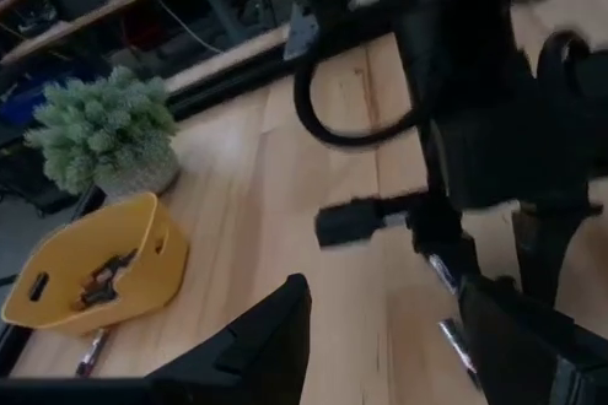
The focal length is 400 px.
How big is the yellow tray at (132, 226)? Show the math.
Physical size: about 16.6 cm
Opposite edges: (5, 303), (185, 238)
Size in pixels = sqrt((185 - 5)^2 + (303 - 238)^2) = 191 px
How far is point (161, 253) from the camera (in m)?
0.342
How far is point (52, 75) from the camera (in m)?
2.771
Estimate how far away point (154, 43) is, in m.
3.215
